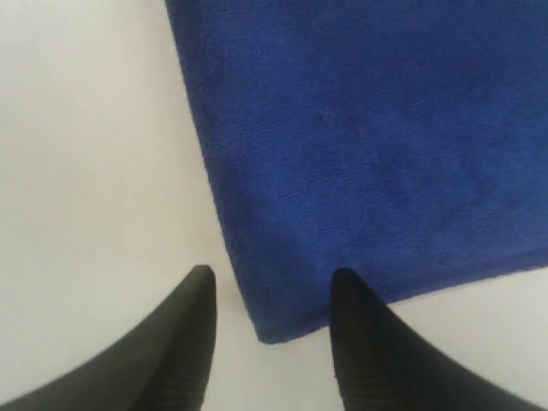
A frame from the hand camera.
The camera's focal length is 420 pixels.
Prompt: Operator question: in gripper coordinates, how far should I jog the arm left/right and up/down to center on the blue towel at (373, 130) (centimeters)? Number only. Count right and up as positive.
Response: [3.3, 4.1]

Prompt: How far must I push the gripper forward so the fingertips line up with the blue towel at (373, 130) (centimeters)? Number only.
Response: 3.1

